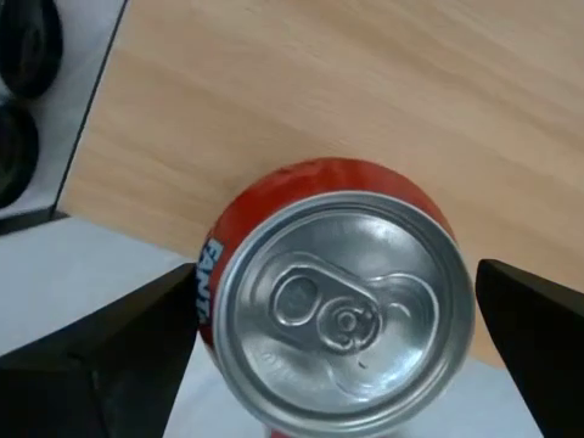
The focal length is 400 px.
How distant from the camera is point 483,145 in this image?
204 mm

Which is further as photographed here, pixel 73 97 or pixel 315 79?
pixel 73 97

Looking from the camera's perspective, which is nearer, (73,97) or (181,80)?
(181,80)

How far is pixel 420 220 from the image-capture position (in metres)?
0.085

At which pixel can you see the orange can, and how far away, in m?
[336, 303], 0.088 m

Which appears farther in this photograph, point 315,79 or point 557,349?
point 315,79

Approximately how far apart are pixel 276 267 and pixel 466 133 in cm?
16.0

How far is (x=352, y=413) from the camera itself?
3.56 inches

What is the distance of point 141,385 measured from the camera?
3.08 inches

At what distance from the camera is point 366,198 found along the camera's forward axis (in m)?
0.083

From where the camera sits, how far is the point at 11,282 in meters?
0.235

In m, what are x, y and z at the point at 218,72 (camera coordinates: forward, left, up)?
(0.187, 0.035, 0.069)

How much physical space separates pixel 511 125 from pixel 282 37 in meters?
0.127

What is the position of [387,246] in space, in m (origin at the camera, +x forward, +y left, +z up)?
(0.086, -0.021, -0.006)

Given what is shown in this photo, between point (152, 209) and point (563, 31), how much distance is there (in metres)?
0.228

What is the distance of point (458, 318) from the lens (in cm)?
9.0

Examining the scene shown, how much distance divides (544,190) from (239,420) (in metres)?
0.236

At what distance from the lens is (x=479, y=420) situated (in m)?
0.282
